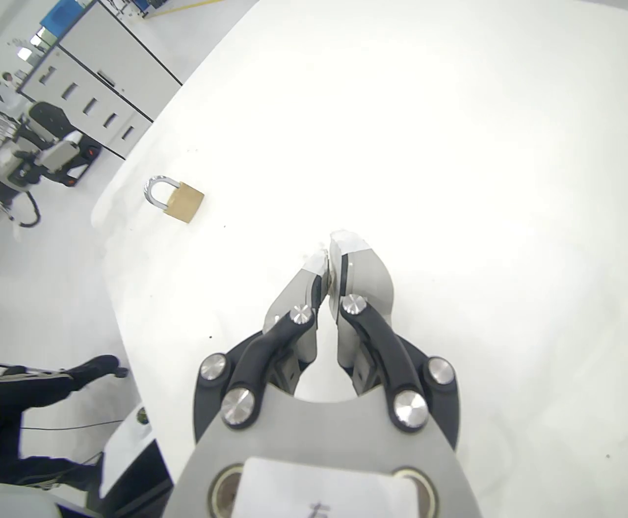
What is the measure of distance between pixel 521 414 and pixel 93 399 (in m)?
1.758

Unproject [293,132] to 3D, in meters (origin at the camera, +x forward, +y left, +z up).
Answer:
(0.269, 0.029, 0.129)

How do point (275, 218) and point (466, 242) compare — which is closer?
point (466, 242)

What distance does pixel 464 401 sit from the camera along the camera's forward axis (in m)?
0.130

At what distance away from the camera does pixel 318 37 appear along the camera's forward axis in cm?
31.6

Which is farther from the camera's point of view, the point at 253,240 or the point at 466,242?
the point at 253,240

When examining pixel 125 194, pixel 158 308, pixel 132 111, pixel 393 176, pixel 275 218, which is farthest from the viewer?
pixel 132 111

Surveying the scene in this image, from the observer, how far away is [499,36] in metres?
0.199

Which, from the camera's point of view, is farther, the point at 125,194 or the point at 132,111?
the point at 132,111

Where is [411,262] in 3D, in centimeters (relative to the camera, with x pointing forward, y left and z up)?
(16.8, -6.6, -1.2)

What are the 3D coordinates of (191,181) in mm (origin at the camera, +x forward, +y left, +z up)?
(327, 180, 90)

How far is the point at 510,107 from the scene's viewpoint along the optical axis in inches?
6.87

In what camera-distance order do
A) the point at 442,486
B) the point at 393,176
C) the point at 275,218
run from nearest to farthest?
the point at 442,486
the point at 393,176
the point at 275,218

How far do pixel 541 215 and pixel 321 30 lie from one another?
14.18 inches

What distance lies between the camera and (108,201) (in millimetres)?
443

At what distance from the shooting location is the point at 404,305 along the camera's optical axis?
0.526 feet

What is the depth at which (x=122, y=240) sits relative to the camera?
36.3cm

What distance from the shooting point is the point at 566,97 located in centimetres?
15.9

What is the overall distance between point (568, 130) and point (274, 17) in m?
0.480

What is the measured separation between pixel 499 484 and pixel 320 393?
0.110m

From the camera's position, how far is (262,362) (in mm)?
65

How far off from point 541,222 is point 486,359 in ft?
0.300

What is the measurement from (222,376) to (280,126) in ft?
0.923
